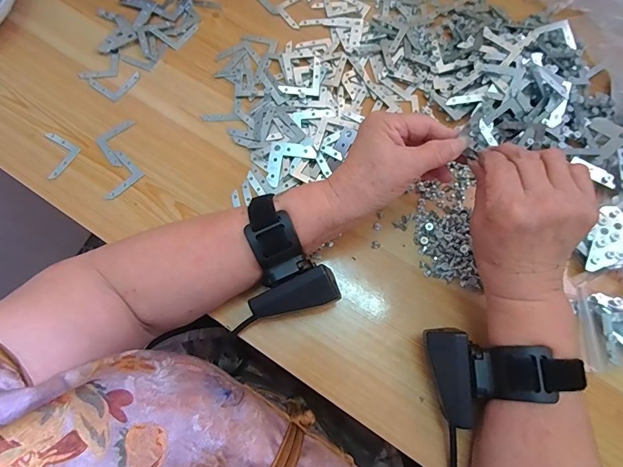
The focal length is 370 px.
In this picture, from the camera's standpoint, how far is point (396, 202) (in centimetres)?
35.9

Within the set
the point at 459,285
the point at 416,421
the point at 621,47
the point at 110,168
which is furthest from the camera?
the point at 621,47

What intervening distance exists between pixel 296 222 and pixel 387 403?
6.65 inches

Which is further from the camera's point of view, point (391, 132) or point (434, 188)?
point (434, 188)

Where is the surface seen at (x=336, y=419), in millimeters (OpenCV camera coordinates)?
(30, 218, 432)

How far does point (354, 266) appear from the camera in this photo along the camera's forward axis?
34.2 centimetres

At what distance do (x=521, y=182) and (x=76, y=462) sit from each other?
286 mm

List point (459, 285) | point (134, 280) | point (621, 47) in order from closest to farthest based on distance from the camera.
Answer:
point (134, 280), point (459, 285), point (621, 47)

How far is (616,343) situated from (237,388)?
1.025ft

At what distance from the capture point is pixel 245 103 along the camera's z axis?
39.6 centimetres

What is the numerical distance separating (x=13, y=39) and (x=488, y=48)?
532 mm

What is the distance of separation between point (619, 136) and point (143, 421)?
461 millimetres

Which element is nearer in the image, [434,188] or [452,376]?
[452,376]

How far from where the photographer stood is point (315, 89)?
39.1cm

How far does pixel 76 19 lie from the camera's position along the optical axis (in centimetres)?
43.4

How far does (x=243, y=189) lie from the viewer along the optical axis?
362mm

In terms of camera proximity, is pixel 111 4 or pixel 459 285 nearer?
pixel 459 285

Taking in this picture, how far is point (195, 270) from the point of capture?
27.7 centimetres

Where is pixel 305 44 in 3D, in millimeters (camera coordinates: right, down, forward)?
(-7, -214, 418)

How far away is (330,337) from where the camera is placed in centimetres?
32.1

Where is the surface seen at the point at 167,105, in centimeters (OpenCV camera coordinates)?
(-15.4, -13.7, 39.6)

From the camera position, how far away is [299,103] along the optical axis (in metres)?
0.388

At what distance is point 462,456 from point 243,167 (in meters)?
0.317
